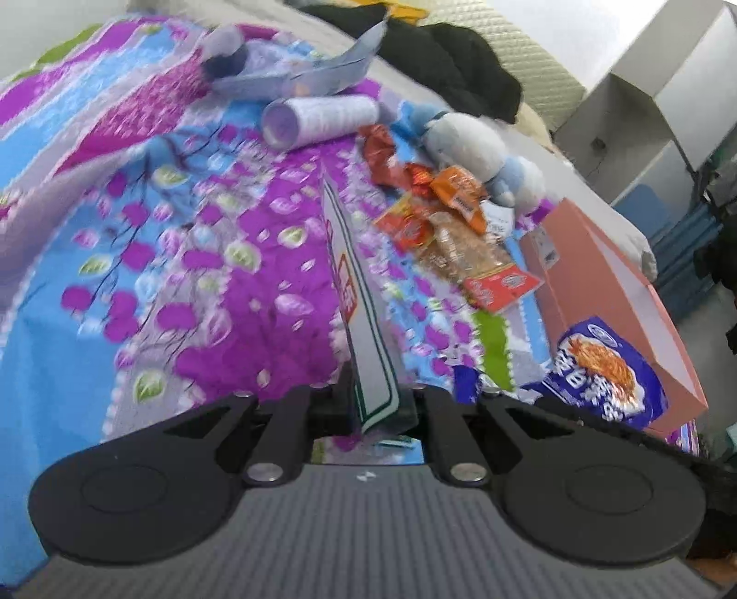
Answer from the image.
Of the spot at pixel (x=408, y=319) and the pink box @ (x=613, y=295), which lies nearer to the camera?
(a) the spot at pixel (x=408, y=319) (b) the pink box @ (x=613, y=295)
(a) the spot at pixel (x=408, y=319)

How much is the distance from the white roll @ (x=321, y=118) to the pink box @ (x=613, y=295)?
(a) 68 centimeters (b) 38 centimeters
(b) 38 centimeters

How far would I have to move to get from the blue bag @ (x=602, y=369) to the spot at pixel (x=315, y=50) in a straight line?
(a) 128 centimeters (b) 61 centimeters
(b) 61 centimeters

Where along the depth axis is the crumpled pale bag @ (x=295, y=73), counting from the camera?
(a) 32 centimeters (b) 46 centimeters
(a) 32 centimeters

What is the distance between the spot at pixel (x=503, y=75) and the crumpled pale bag @ (x=295, y=73), measured point to point?
(a) 340 centimeters (b) 77 centimeters (c) 162 centimeters
(b) 77 centimeters

